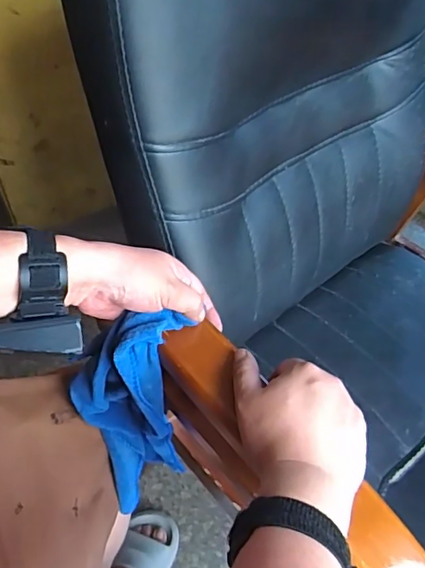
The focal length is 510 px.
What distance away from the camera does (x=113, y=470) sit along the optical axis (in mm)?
566

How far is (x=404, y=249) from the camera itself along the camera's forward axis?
0.907 meters

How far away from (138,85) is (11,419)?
32.7 cm

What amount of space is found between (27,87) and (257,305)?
77.6 cm

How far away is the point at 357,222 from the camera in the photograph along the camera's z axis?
0.723 m

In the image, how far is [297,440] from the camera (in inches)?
13.79

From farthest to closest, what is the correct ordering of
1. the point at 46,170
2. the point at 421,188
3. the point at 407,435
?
the point at 46,170 > the point at 421,188 > the point at 407,435

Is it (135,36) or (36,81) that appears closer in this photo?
(135,36)

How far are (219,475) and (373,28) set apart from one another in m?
0.568

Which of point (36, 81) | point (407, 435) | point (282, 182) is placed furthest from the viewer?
point (36, 81)

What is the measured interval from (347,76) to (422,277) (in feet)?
1.227

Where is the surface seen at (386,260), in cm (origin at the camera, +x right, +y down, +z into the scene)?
(30.0, -4.1, 87.1)

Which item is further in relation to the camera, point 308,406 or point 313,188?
point 313,188

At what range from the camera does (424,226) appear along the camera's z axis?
1.607 metres

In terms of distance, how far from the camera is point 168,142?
43.0 centimetres

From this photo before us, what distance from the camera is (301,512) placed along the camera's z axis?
300 mm

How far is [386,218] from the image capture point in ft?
2.628

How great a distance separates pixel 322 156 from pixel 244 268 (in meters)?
0.189

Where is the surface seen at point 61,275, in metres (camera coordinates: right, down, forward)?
(-0.118, -0.007, 0.400)

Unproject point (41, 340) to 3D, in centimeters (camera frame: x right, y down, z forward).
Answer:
(-13.3, 4.3, 40.0)

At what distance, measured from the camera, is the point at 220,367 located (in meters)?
0.439

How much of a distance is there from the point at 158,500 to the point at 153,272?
760 mm

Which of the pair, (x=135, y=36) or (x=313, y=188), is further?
(x=313, y=188)
